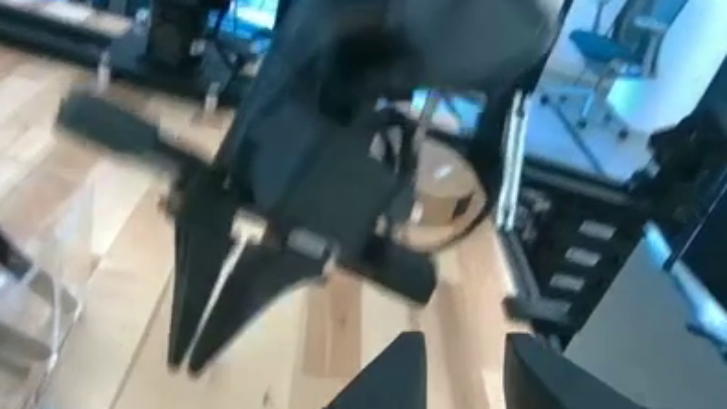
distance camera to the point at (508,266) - 0.563 m
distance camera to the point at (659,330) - 2.281 m
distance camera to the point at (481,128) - 0.706 m
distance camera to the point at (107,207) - 0.469 m
